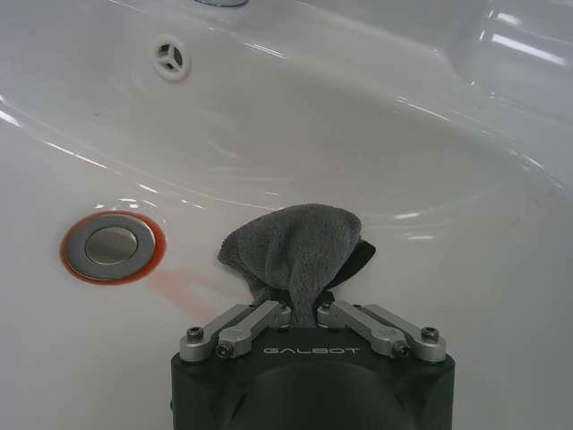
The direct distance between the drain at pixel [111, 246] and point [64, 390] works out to 9 cm.
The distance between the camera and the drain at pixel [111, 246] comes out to 25 cm.
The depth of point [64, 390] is 20 cm.
